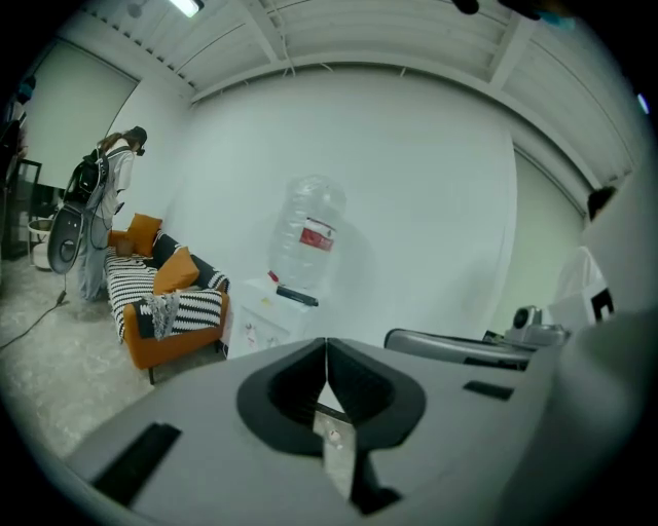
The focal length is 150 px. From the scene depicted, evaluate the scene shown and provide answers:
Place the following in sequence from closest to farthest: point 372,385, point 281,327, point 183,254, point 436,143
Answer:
point 372,385, point 281,327, point 436,143, point 183,254

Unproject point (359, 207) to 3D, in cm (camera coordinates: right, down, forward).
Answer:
(17.0, -30.0, 80.1)

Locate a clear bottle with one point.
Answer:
(305, 235)

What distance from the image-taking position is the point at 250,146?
1007 millimetres

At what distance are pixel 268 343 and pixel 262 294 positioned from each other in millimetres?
214

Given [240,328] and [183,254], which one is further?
[183,254]

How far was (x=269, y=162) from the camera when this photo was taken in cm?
95.2

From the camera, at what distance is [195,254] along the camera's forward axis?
1.114m

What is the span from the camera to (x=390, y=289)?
75.9 centimetres

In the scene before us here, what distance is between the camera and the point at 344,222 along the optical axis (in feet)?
2.687

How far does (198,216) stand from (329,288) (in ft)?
4.329

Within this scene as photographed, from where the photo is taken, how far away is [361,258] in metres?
0.797

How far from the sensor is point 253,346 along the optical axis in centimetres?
62.0

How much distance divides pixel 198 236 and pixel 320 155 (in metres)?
1.191

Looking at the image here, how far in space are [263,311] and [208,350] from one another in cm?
98.5

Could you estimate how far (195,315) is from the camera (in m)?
0.711

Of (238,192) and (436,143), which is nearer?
(436,143)

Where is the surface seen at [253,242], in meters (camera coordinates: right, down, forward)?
(-0.495, -0.129, 0.968)

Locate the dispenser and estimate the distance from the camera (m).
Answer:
(268, 318), 0.564 m
